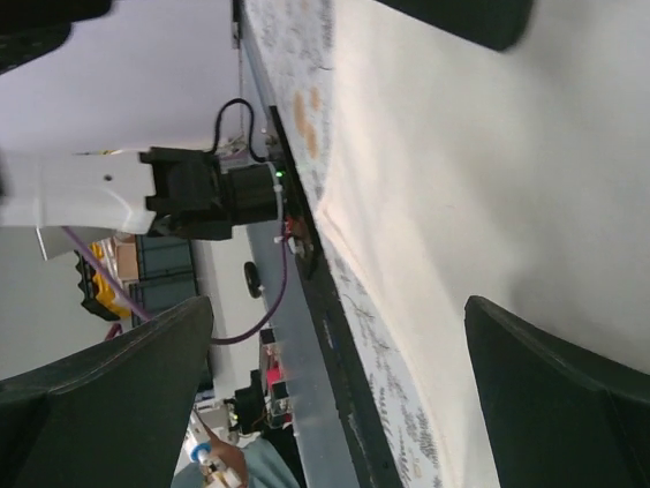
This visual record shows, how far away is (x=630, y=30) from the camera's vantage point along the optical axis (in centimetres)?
10.0

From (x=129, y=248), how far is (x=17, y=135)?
2.031 meters

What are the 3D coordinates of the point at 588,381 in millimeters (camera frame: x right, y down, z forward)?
(46, 24, 77)

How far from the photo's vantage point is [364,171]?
0.265 m

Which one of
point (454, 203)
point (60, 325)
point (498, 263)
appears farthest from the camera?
point (60, 325)

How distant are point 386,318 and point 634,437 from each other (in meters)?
0.215

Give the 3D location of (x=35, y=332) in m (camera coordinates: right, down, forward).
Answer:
(-1.564, 0.479, 2.476)

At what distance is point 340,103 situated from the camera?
279mm

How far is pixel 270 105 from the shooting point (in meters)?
0.528

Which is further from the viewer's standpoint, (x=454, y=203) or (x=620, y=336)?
(x=454, y=203)

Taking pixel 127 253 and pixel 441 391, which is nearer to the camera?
pixel 441 391

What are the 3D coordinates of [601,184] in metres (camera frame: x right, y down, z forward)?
(0.072, -0.016, 0.114)

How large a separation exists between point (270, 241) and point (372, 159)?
484mm

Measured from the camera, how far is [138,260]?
2.593 meters

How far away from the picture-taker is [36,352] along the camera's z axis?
7.990 ft

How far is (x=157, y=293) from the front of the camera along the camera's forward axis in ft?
8.272

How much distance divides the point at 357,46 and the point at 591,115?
0.160m

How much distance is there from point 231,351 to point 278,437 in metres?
1.385

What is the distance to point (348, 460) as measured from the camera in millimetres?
442

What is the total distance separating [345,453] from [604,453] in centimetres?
42.6

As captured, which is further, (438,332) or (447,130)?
(438,332)

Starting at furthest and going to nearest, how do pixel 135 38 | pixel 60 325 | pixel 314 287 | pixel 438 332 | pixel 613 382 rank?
pixel 60 325 > pixel 135 38 > pixel 314 287 > pixel 438 332 > pixel 613 382

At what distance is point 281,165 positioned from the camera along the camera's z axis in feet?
1.566
